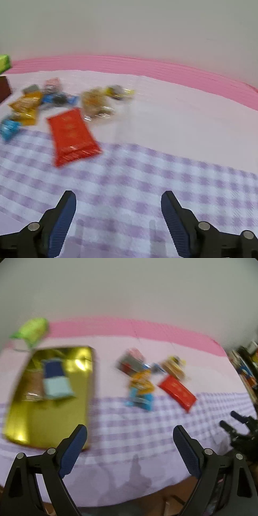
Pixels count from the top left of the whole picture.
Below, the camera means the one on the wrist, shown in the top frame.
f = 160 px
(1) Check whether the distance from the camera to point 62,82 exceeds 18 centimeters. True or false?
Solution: true
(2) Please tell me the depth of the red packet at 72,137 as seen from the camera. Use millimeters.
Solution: 212
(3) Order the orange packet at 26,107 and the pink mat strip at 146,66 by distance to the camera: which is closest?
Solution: orange packet
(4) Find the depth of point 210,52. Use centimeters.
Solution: 46.1
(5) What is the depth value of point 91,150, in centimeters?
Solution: 20.4
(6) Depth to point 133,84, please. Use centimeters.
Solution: 36.8
